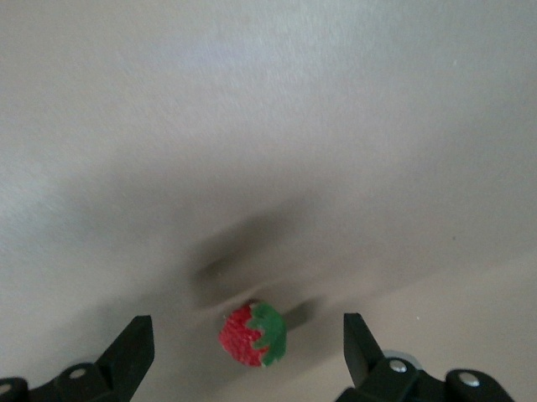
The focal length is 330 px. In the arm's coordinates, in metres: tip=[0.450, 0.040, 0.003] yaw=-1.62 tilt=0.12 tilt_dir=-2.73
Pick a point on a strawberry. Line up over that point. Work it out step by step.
Strawberry: pixel (252, 335)
Spot straight below the gripper: (249, 314)
Gap right in the picture: about 0.002 m
Gap up in the picture: about -0.008 m
Picture right, in the arm's axes = (cos(yaw), sin(yaw)) = (cos(-1.62), sin(-1.62)) = (-0.049, -0.999)
Picture up, in the arm's axes = (-sin(yaw), cos(yaw)) = (0.999, -0.049)
Move = gap right * picture right + gap up * picture up = 0.002 * (-0.049, -0.999) + (-0.008) * (0.999, -0.049) = (-0.008, -0.002) m
New position = tip + move = (0.450, 0.040) + (-0.008, -0.002) = (0.442, 0.038) m
Distance to move = sqrt((-0.008)^2 + (-0.002)^2) = 0.008 m
Lined up to begin with (within 0.02 m)? 0.008 < 0.02, so yes
